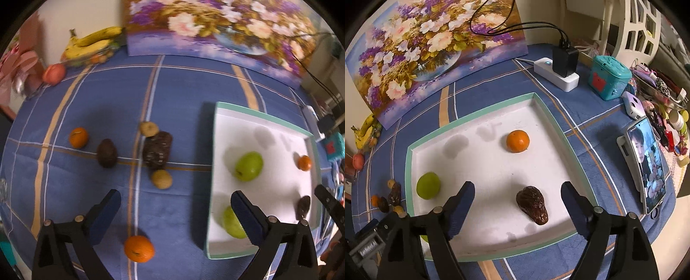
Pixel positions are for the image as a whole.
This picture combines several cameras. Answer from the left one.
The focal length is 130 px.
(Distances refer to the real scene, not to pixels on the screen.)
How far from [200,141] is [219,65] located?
23.6 centimetres

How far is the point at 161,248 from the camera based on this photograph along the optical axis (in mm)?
144

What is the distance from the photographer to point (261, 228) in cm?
5.7

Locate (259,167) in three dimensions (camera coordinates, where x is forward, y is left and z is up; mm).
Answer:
(153, -117, -22)

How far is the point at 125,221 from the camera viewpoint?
15.5 centimetres

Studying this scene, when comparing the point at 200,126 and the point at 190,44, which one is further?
the point at 190,44

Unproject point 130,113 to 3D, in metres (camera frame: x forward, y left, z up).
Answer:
(0.212, 0.075, 0.064)

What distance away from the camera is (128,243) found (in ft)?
0.413

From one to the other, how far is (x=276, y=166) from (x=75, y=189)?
350 mm

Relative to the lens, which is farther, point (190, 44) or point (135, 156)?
point (190, 44)

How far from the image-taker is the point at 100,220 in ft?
0.221

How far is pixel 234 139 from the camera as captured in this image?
20.2 centimetres

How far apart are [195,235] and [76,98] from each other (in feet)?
1.167

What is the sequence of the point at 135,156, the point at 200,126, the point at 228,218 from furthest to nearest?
1. the point at 200,126
2. the point at 135,156
3. the point at 228,218

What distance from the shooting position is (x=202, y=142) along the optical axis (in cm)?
19.9

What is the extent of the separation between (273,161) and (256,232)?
0.186 m

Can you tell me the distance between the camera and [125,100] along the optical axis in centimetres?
22.2
